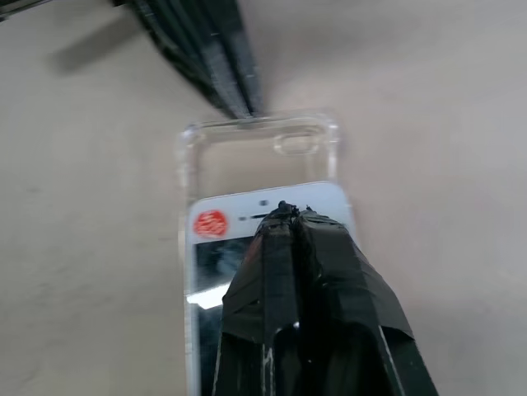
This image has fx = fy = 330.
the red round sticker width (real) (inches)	0.4
